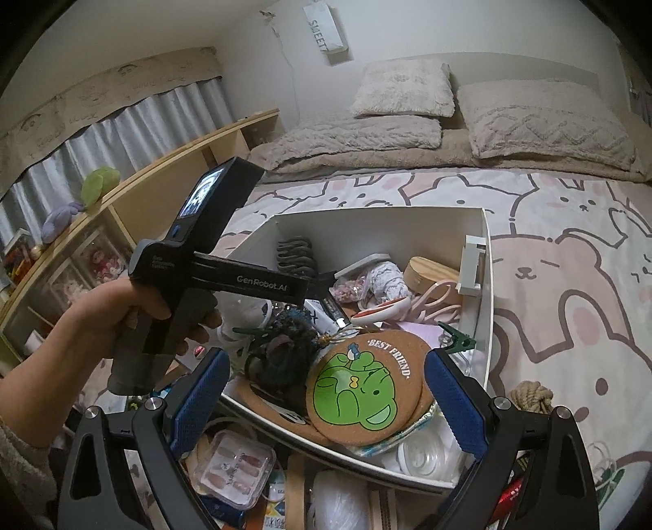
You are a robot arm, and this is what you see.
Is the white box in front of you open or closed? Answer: The white box is open, with its contents showing.
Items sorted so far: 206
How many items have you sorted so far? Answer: 206 items
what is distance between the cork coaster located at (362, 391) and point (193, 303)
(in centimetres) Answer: about 14.4 centimeters
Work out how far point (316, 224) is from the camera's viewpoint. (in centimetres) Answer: about 35.1 centimeters
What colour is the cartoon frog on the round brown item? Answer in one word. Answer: Green
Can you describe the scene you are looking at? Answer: A bedroom with a bed covered in a pale, animal-patterned cover, with textured pillows at its head. In front of me is a white box crammed with small items such as cords and a round brown piece with a cartoon frog on it. On the left, a hand holds a black device with a small screen, near a wooden shelf and a grey curtain.
